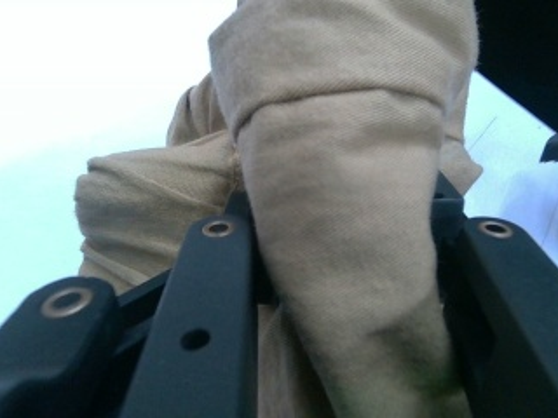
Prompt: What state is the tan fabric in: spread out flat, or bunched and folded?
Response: Bunched and folded

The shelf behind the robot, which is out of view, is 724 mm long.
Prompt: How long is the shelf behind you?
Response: The shelf behind me is 724 mm long.

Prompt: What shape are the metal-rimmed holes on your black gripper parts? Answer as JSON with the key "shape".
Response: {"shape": "round"}

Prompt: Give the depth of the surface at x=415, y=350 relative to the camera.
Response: The depth is 70mm.

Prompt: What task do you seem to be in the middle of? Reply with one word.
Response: Grasping

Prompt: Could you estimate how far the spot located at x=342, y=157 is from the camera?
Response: Somewhere near 71mm.

